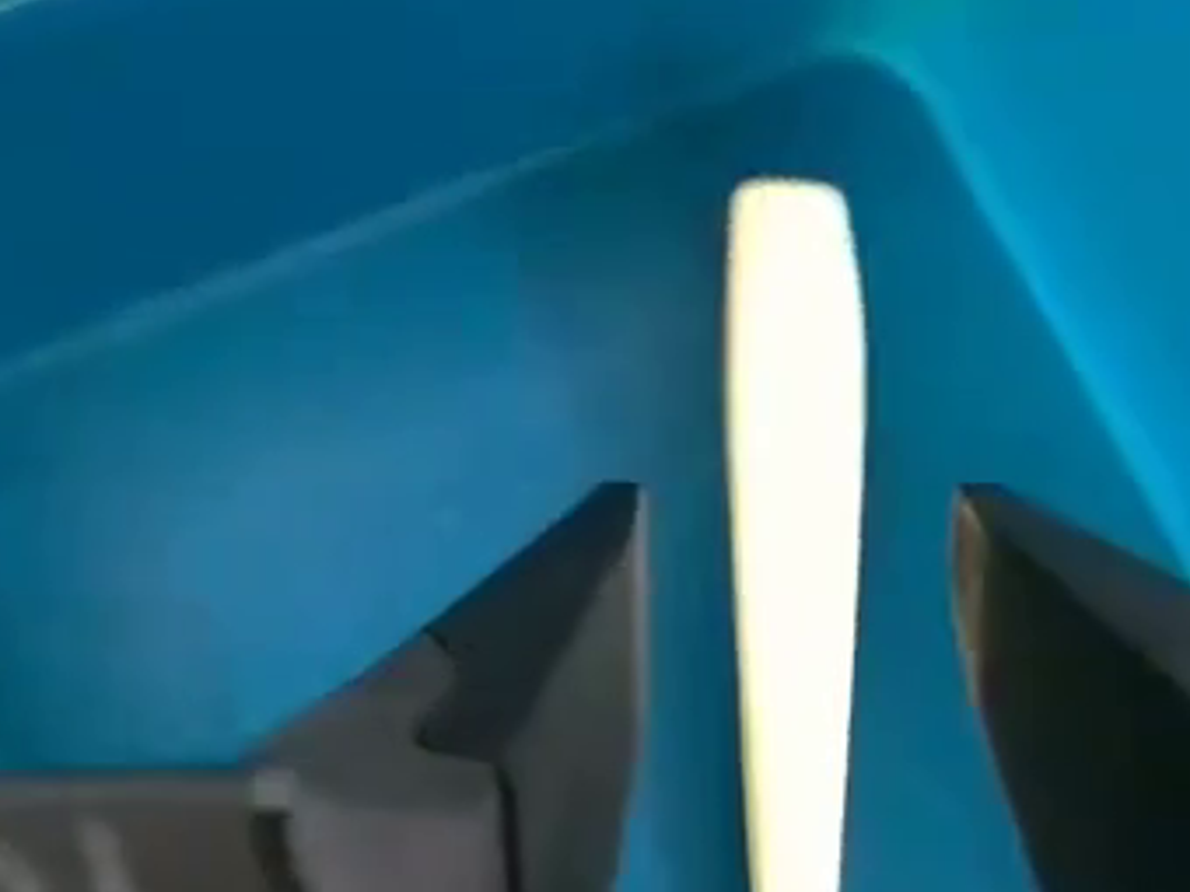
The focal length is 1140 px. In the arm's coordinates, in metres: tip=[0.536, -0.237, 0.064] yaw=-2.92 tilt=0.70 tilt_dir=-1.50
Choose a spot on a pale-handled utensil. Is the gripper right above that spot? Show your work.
Pale-handled utensil: at (792, 404)
Going straight down, the gripper lands at: (754, 564)
Offset right in the picture ≈ 0.005 m
Offset up in the picture ≈ 0.020 m
Picture right, in the arm's axes = (cos(yaw), sin(yaw)) = (cos(-2.92), sin(-2.92)) = (-0.976, -0.220)
Picture up, in the arm's axes = (-sin(yaw), cos(yaw)) = (0.220, -0.976)
Move = offset right * picture right + offset up * picture up = 0.005 * (-0.976, -0.220) + 0.020 * (0.220, -0.976) = (0.000, -0.021) m
Target = tip + move = (0.536, -0.237) + (0.000, -0.021) = (0.536, -0.258) m
Length of the move = sqrt(0.000^2 + (-0.021)^2) = 0.021 m
Lined up (within 0.02 m)? 0.021 >= 0.02, so no
